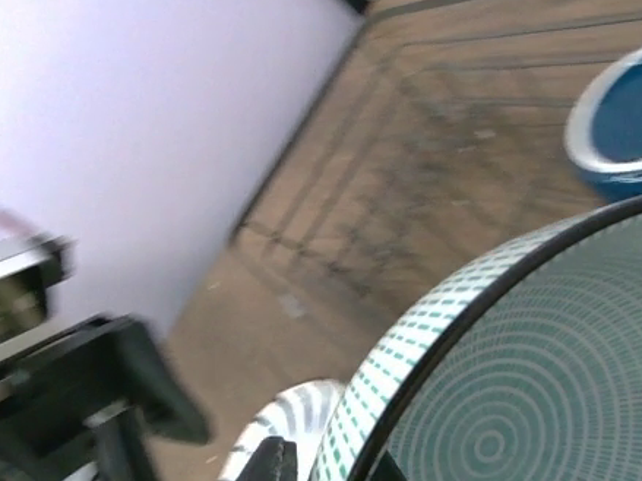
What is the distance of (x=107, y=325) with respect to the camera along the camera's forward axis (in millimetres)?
310

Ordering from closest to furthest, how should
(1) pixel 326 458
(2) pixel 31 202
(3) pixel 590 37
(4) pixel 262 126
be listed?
1. (1) pixel 326 458
2. (3) pixel 590 37
3. (2) pixel 31 202
4. (4) pixel 262 126

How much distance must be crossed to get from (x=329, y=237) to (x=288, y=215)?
114 mm

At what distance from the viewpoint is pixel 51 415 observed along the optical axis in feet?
0.945

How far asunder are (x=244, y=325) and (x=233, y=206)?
0.285m

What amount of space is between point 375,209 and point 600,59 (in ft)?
0.766

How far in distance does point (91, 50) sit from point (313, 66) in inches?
12.97

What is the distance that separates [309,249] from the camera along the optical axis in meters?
0.632

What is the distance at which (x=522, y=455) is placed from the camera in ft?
0.411

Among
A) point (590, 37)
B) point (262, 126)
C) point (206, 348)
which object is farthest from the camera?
point (262, 126)

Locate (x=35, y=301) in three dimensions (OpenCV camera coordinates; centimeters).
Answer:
(-13.6, 2.9, 26.8)

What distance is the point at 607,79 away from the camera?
0.282 m

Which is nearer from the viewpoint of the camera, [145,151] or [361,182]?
[361,182]

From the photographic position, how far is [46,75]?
736 millimetres

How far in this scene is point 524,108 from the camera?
485mm

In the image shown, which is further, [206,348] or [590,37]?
[206,348]

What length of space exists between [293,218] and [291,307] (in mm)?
139

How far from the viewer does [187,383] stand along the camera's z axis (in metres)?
0.687

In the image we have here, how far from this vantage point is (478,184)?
1.567 ft

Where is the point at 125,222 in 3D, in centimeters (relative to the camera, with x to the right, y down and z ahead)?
(-28.2, -2.5, 81.8)

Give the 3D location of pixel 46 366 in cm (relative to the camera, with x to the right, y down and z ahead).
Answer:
(-13.6, 6.2, 27.6)

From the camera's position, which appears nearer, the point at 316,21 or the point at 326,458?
the point at 326,458

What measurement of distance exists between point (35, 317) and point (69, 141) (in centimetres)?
55.5
